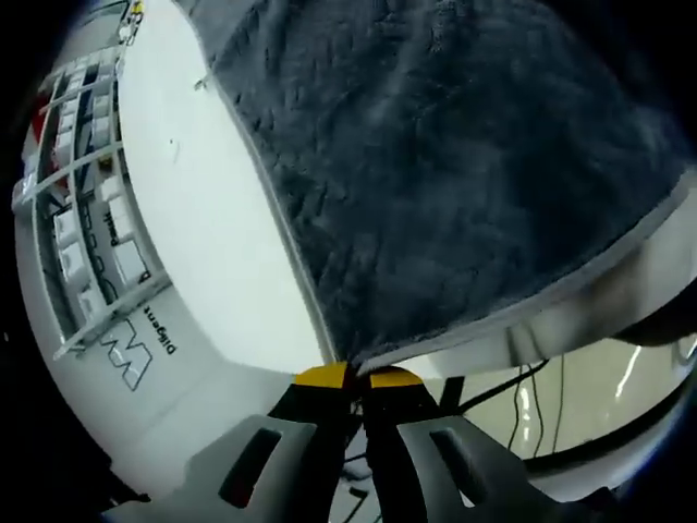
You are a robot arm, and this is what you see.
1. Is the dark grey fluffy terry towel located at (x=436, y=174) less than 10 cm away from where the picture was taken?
No.
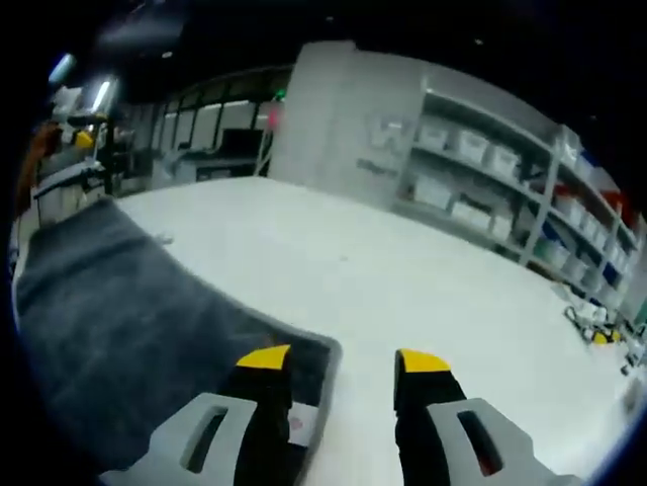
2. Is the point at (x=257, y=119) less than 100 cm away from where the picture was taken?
No.
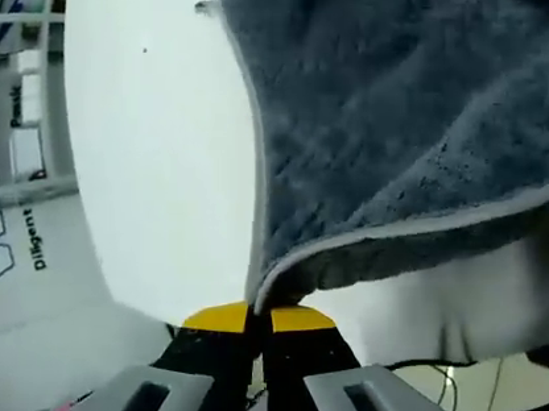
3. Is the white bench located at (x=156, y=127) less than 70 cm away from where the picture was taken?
Yes.
